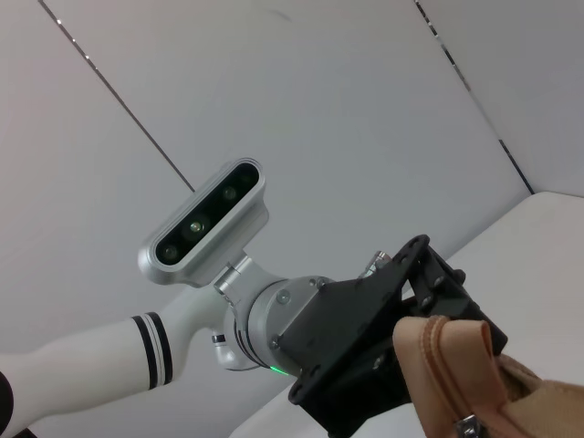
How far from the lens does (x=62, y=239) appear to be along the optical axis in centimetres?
74.5

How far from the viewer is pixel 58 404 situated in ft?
1.31

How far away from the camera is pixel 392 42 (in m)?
0.79

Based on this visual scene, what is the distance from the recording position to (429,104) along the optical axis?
32.24 inches

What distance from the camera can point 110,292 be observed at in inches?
30.31

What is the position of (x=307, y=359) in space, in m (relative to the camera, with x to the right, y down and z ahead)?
(0.004, 0.067, 0.264)

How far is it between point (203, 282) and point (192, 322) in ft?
0.34

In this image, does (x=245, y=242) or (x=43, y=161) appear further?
(x=43, y=161)

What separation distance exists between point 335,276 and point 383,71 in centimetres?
30.9

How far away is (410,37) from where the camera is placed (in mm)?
794

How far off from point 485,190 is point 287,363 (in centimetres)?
64.9

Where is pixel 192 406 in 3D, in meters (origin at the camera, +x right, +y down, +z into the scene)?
(-0.156, 0.278, 0.829)

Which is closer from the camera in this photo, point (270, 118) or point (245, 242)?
point (245, 242)

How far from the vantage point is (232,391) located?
0.84 metres

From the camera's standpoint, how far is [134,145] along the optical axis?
2.435ft

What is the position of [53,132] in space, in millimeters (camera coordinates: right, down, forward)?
(-316, -113, 721)

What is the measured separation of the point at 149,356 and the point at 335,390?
23.6 centimetres

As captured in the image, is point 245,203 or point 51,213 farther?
point 51,213

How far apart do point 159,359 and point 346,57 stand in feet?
1.70

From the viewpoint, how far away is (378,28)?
30.81 inches

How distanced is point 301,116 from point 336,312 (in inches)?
21.49
